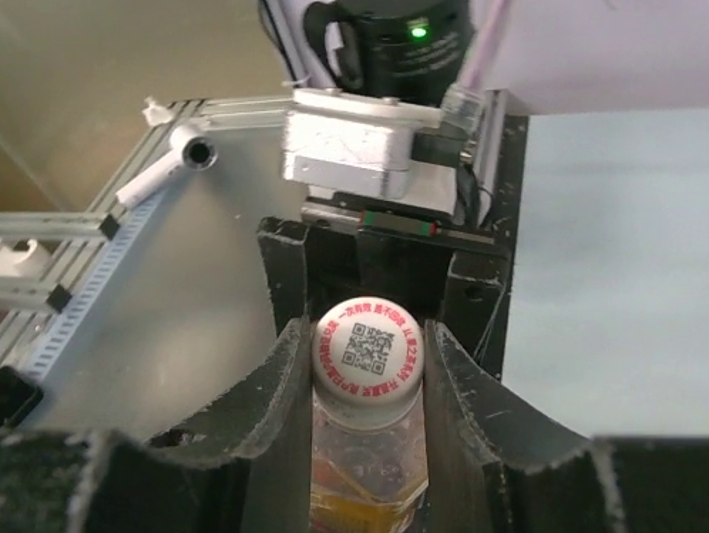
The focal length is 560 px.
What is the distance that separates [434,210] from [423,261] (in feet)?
0.082

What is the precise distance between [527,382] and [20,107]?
1222 mm

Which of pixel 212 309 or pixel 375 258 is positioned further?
pixel 212 309

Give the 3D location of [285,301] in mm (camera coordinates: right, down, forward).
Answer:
(-30, 15, 248)

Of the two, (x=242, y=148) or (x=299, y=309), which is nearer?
(x=299, y=309)

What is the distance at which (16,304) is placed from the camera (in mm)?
721

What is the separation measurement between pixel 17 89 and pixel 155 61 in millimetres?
470

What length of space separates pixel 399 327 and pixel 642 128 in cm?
63.4

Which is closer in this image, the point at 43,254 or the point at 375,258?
the point at 375,258

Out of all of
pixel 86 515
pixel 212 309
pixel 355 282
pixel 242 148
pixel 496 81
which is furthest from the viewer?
pixel 242 148

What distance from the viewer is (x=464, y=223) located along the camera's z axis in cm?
23.3

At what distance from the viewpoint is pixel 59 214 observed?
0.815 metres

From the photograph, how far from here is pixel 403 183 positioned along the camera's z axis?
0.181 m

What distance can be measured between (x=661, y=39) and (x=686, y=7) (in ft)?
0.140

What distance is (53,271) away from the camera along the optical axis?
765 mm

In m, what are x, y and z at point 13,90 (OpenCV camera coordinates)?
(-0.728, -0.376, 1.208)

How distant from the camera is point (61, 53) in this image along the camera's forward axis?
98.5cm

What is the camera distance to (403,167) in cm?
17.7

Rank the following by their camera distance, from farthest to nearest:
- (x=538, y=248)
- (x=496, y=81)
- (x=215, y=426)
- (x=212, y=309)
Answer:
(x=496, y=81) > (x=212, y=309) > (x=538, y=248) > (x=215, y=426)

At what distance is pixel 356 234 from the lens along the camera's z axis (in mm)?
231

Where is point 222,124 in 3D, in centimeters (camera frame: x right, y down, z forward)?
(-21.1, -22.8, 90.5)

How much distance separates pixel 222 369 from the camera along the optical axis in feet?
1.908

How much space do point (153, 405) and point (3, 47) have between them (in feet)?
3.171
